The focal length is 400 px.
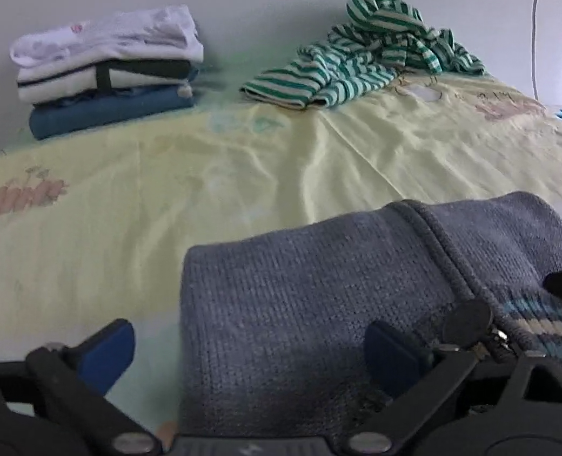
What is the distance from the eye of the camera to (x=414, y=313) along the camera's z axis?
0.169 metres

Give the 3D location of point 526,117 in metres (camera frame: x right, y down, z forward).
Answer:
(0.336, -0.149, 0.461)

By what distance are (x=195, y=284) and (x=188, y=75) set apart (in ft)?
1.286

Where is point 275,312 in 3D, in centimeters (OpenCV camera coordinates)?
(-0.2, 3.6, 16.7)

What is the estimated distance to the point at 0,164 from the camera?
1.378 ft

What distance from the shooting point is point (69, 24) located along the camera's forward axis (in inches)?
21.17

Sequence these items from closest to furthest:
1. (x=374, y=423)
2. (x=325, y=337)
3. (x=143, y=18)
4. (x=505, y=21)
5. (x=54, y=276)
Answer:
(x=374, y=423), (x=325, y=337), (x=54, y=276), (x=143, y=18), (x=505, y=21)

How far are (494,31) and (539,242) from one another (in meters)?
0.775

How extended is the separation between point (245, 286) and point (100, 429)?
122 mm

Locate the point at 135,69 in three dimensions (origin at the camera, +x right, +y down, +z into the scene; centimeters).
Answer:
(-17.8, -19.8, 45.0)

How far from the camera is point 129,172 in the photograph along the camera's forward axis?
0.377 metres

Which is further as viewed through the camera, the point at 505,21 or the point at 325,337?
the point at 505,21

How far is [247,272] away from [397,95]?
1.389 ft

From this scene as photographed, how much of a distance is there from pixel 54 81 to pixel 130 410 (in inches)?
16.47

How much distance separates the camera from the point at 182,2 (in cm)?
57.8

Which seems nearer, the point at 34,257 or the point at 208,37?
the point at 34,257

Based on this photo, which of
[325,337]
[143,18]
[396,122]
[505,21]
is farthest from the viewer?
[505,21]

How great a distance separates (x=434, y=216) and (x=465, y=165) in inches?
7.50

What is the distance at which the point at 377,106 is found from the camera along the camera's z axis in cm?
48.3

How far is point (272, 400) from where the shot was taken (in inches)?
5.32

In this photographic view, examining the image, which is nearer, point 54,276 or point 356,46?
point 54,276

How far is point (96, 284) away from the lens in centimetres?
25.8

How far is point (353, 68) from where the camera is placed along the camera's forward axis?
0.549 metres
